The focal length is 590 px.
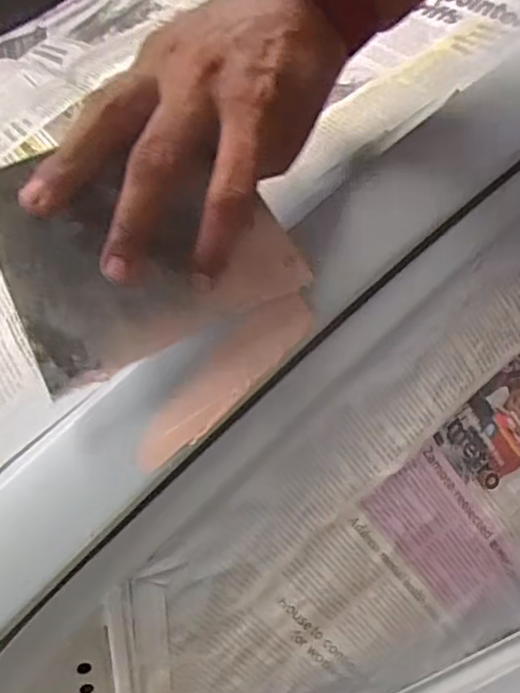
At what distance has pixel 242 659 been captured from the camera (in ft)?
1.157

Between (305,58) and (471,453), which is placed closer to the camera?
(305,58)

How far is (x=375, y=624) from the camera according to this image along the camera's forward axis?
1.232 feet

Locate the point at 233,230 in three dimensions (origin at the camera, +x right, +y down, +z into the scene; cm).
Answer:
(-1.0, -5.1, 29.4)

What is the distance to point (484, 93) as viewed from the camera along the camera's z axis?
39.0 centimetres

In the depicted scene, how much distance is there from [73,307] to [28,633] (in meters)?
0.175

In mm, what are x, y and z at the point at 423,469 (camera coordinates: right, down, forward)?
(107, 80, 371)

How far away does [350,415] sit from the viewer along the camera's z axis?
1.165ft

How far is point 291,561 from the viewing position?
35.4 cm

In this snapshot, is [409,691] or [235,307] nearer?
[235,307]

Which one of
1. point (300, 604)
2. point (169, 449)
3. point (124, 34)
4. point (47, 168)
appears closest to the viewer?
point (47, 168)

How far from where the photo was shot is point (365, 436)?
359 mm

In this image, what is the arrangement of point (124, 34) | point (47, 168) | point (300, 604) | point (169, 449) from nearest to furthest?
point (47, 168) < point (169, 449) < point (300, 604) < point (124, 34)

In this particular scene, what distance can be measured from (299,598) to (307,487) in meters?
0.075

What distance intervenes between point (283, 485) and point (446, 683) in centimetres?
21.5

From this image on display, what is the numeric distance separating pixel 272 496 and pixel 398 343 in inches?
4.72

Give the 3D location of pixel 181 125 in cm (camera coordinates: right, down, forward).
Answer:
(-3.1, -9.1, 28.6)

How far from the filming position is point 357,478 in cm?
35.9

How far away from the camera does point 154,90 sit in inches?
11.59

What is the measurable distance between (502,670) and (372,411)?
0.243 meters

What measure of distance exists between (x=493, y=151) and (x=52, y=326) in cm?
27.4

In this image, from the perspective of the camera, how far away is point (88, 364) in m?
0.312

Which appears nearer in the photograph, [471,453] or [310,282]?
[310,282]
